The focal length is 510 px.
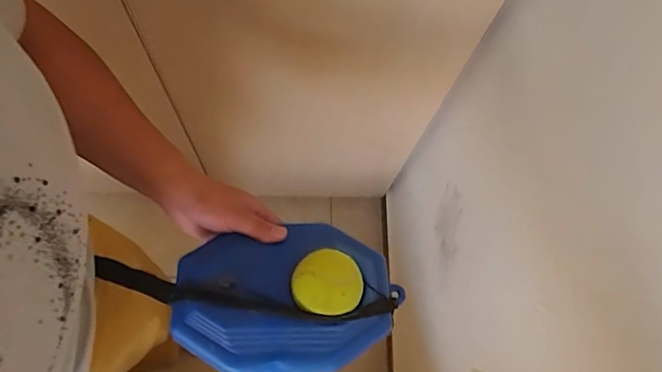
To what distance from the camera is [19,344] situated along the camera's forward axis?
27.5 cm

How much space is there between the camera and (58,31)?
0.437m

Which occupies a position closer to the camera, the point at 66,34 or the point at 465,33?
the point at 66,34

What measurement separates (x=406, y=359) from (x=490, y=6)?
927 millimetres

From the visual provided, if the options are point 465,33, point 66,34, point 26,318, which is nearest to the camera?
point 26,318

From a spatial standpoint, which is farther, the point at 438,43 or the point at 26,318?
the point at 438,43

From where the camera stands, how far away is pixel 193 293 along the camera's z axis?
456 millimetres

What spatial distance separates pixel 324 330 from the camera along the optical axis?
45.2cm

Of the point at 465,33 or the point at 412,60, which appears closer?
the point at 465,33

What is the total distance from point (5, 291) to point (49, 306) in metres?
0.032

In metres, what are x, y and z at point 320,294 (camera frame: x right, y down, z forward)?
(-0.009, 0.092, 0.436)

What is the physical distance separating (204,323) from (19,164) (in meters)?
0.227

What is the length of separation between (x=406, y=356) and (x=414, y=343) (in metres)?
0.043

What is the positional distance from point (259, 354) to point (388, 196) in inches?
36.48

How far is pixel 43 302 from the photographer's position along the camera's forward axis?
291 mm

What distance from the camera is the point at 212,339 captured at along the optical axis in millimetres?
450

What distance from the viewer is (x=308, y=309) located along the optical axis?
0.443m

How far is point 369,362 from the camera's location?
1.316 m

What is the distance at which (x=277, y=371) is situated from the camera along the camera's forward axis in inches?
17.76

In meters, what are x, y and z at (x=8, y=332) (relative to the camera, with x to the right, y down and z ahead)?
(-0.168, 0.076, 0.269)

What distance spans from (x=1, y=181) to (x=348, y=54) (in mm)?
512

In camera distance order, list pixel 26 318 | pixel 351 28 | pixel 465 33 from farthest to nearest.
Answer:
pixel 351 28
pixel 465 33
pixel 26 318

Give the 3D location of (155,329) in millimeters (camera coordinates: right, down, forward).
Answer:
(-284, 232, 833)
